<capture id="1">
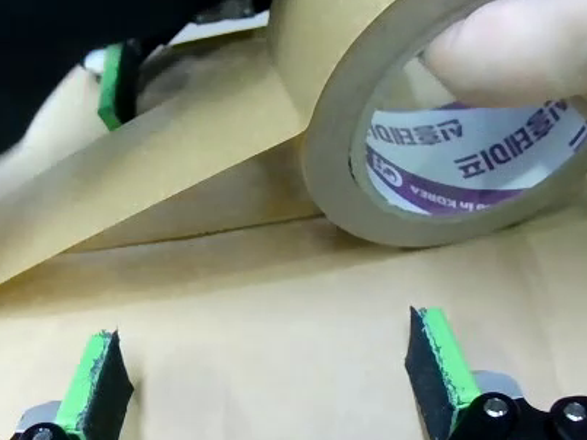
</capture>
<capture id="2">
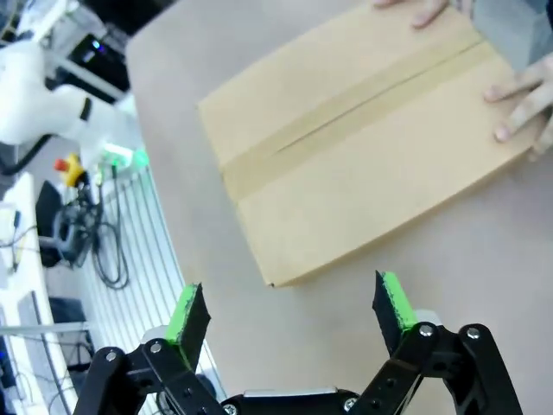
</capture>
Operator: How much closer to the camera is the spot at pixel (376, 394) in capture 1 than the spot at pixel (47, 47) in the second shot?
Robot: 109.9 cm
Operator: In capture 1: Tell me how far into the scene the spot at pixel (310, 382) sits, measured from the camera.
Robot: roughly 14.8 cm
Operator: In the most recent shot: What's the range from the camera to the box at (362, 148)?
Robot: roughly 29.2 cm
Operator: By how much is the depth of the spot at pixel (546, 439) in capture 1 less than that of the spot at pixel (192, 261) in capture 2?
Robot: 37.2 cm
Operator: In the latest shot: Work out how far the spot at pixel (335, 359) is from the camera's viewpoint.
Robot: roughly 36.5 cm
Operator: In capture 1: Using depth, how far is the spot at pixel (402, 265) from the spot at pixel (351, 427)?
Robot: roughly 5.5 cm
